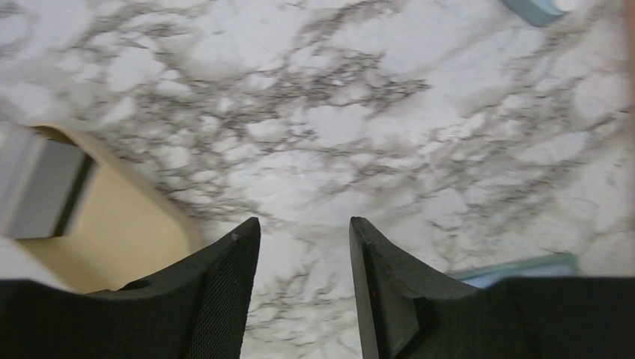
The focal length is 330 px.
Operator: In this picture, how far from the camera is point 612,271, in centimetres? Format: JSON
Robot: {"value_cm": 31.6}
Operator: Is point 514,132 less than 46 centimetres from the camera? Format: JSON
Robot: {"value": true}
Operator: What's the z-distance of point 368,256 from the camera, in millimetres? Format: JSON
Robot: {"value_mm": 99}
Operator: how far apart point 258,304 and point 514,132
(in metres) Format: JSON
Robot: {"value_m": 0.302}
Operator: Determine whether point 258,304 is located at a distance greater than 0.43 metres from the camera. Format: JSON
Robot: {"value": false}
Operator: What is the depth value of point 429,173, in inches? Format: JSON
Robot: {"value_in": 12.5}
